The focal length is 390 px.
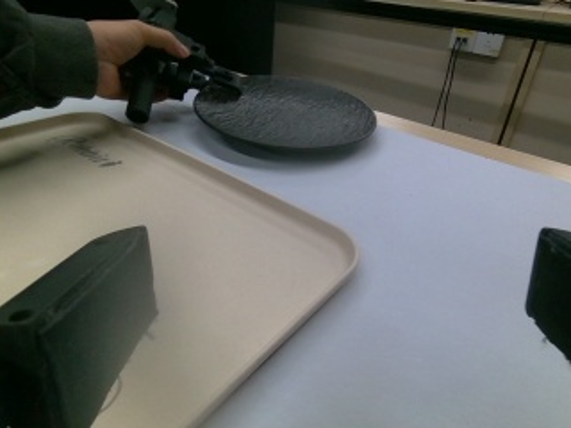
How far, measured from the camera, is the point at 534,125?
1352mm

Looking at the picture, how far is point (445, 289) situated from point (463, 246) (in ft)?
0.18

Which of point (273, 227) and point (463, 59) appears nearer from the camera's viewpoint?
point (273, 227)

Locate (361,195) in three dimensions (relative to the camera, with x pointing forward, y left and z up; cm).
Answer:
(34.2, -6.8, 1.7)

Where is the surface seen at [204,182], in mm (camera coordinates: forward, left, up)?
(345, 71, 27)

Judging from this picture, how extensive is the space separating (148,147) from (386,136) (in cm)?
26.3

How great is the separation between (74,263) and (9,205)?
0.976 ft

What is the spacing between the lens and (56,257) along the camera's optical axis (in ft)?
0.87

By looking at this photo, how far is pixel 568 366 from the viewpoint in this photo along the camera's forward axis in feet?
0.66

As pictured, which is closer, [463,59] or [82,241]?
[82,241]

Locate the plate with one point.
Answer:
(289, 111)

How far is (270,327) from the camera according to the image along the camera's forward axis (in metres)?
0.22

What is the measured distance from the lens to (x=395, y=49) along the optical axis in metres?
1.51

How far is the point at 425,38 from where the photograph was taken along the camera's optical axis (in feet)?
4.68

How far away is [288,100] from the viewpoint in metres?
0.52

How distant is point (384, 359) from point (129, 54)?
1.277 feet

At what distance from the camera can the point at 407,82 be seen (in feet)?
5.05

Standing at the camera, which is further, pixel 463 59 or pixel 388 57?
pixel 388 57
